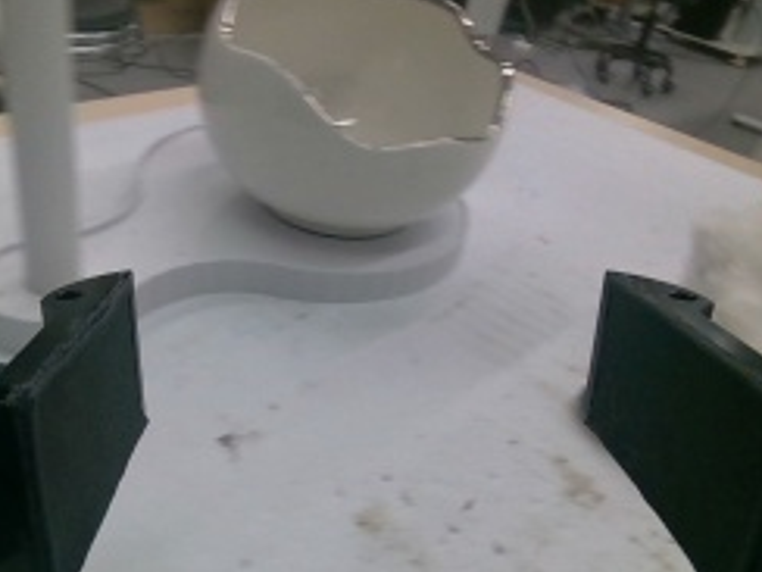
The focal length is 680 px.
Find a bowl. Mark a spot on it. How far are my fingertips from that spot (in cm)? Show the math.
Where the fingertips would meet: pixel (364, 354), depth ≈ 11.4 cm
Bowl: pixel (354, 89), depth ≈ 34.6 cm
Forward = object depth − fingertip depth = 34.6 − 11.4 = 23.2 cm
Right of the fingertips ≈ 1.5 cm
Down from the fingertips ≈ -12.0 cm
Total distance = √(forward² + right² + down²) = √(23.2² + 1.5² + (-12.0)²) = 26.2 cm
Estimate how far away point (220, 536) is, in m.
0.189
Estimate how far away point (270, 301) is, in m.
0.284
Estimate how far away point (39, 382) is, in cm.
7.3
